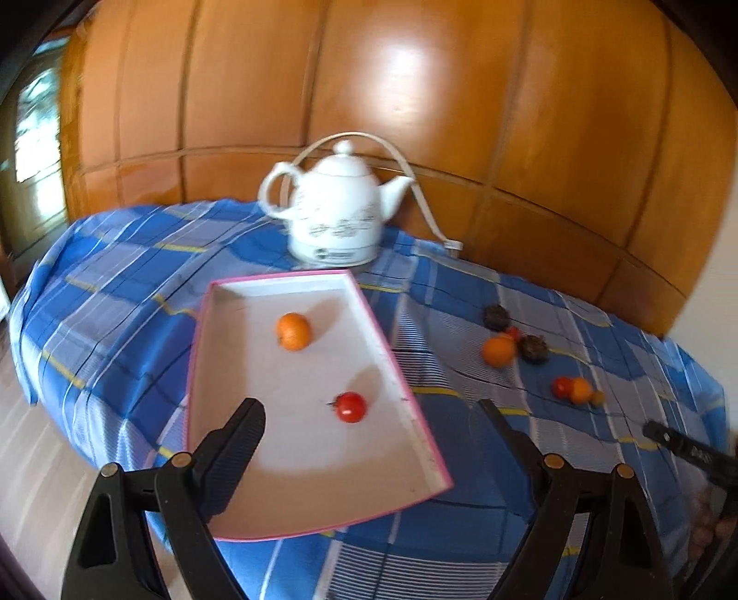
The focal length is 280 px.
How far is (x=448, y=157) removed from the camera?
1.525 feet

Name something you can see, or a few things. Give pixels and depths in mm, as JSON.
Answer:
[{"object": "tray", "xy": [318, 484], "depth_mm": 191}]

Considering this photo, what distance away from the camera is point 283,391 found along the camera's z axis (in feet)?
0.83

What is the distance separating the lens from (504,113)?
37.8 centimetres

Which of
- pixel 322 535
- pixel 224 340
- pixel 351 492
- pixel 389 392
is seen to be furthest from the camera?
pixel 224 340

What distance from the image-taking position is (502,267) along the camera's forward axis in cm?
57.1

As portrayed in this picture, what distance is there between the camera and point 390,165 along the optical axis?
0.50m

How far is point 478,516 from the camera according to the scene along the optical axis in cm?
17.9

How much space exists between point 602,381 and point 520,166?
420 millimetres

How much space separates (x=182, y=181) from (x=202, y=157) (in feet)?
0.35

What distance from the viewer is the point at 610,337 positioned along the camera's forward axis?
0.43 m

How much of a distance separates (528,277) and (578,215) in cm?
19.0

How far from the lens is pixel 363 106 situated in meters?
0.43

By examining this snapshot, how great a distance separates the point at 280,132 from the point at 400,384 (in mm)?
569

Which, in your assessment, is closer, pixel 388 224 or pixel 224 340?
pixel 224 340

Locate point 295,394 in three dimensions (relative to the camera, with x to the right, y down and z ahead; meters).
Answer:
(-0.066, 0.068, 0.253)

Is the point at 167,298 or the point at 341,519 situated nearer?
the point at 341,519

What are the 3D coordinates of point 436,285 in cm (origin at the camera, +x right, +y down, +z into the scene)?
(11.1, -5.7, 43.7)
